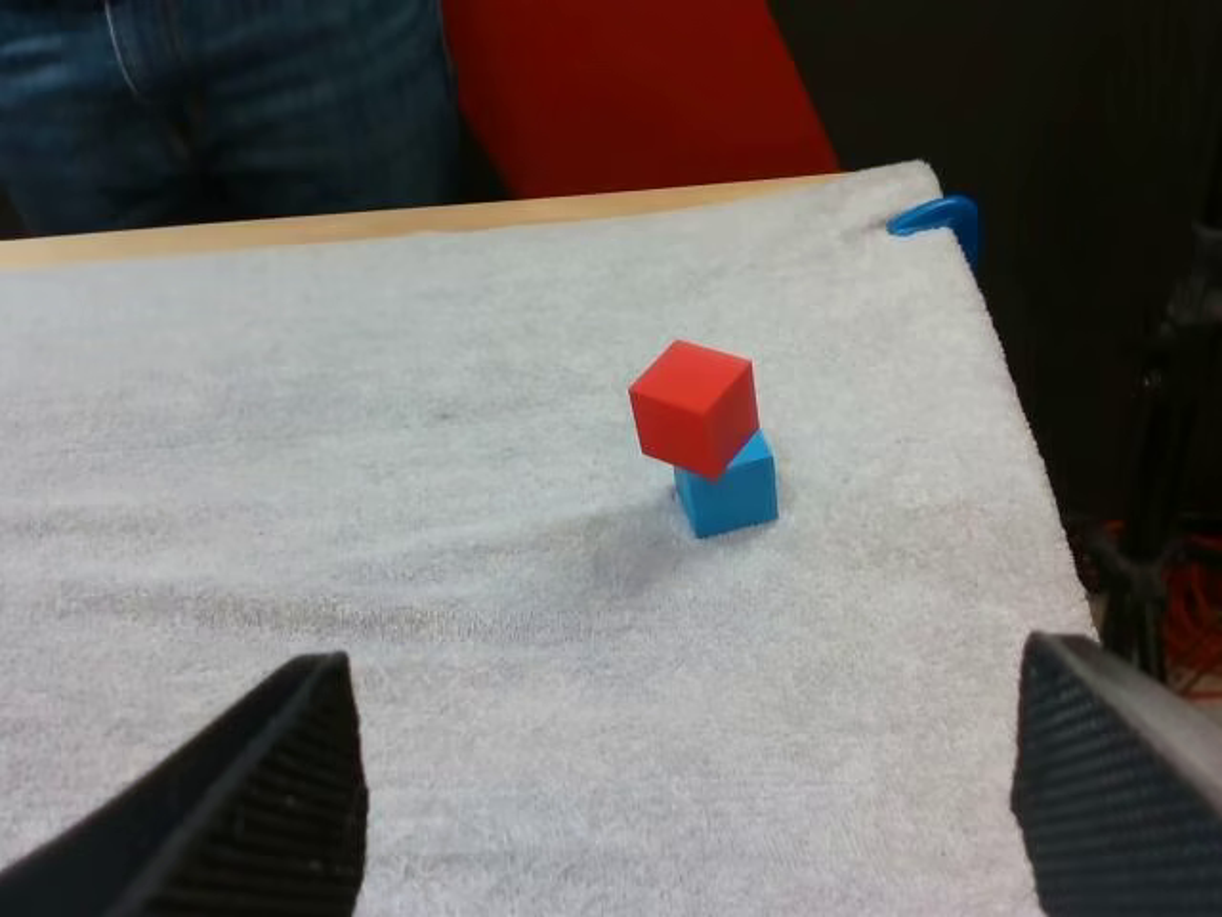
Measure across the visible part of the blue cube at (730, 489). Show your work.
Actual span ≈ 4.4 cm
Endpoints: (683, 509), (774, 472)
Span in the image = √((774 - 683)² + (509 - 472)²) = 98 px
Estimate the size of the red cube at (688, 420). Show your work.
Actual span ≈ 5.1 cm
Endpoints: (672, 462), (715, 352)
Span in the image = √((715 - 672)² + (462 - 352)²) = 118 px
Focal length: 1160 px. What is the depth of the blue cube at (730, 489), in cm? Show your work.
Distance from the camera = focal length · actual span / span in the image = 1160 · 4.4 / 98 = 52.1 cm
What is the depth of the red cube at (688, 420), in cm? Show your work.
Distance from the camera = focal length · actual span / span in the image = 1160 · 5.1 / 118 = 50.1 cm
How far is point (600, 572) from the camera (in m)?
0.526
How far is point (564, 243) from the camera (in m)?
0.746
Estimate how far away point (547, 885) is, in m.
0.415
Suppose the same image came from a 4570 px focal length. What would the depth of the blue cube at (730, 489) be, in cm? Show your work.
Distance from the camera = focal length · actual span / span in the image = 4570 · 4.4 / 98 = 205.2 cm
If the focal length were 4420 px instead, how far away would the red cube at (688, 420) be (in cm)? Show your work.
Distance from the camera = focal length · actual span / span in the image = 4420 · 5.1 / 118 = 191.0 cm
